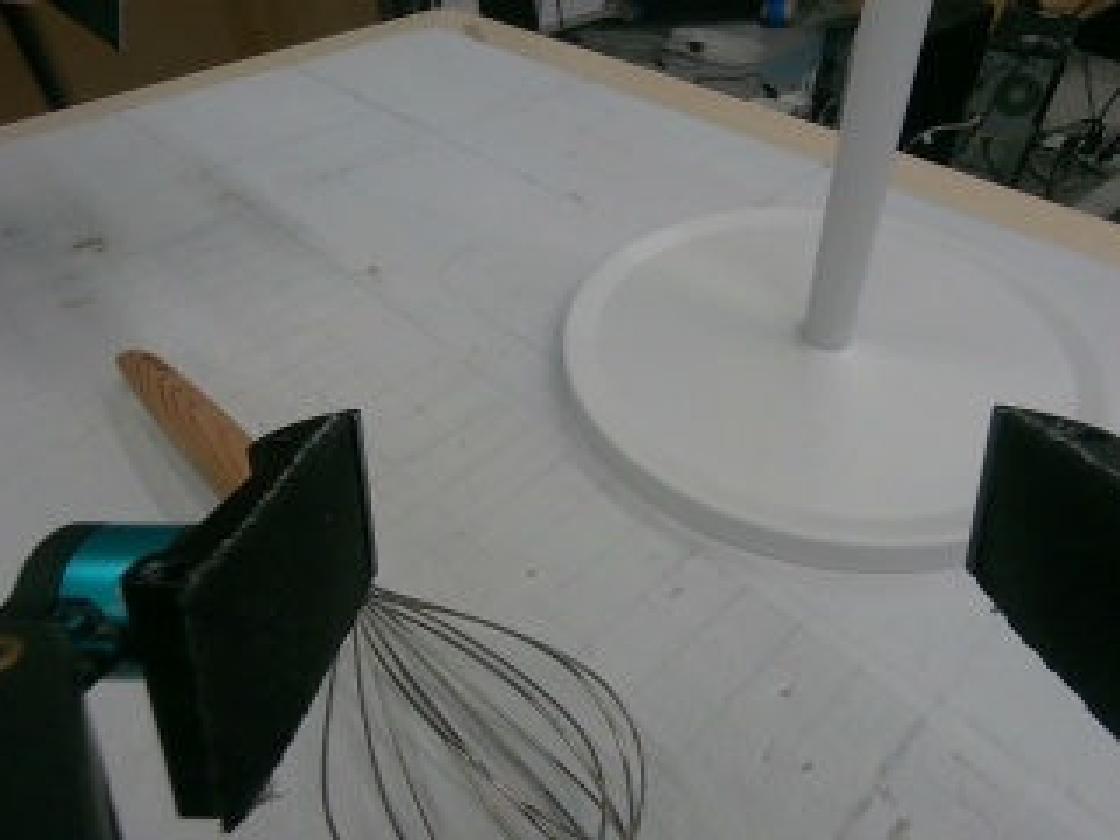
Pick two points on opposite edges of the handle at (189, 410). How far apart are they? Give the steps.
Actual span ≈ 1.9 cm
Edges: (166, 434), (205, 394)
Span in pixels = √((205 - 166)² + (434 - 394)²) = 56 px
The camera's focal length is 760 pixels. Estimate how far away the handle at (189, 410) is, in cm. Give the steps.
Distance from the camera = focal length · actual span / span in pixels = 760 · 1.9 / 56 = 25.8 cm
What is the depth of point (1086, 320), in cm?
31.8
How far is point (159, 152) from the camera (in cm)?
46.9
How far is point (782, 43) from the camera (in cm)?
248.9
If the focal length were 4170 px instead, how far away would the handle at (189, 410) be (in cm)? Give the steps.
Distance from the camera = focal length · actual span / span in pixels = 4170 · 1.9 / 56 = 141.5 cm
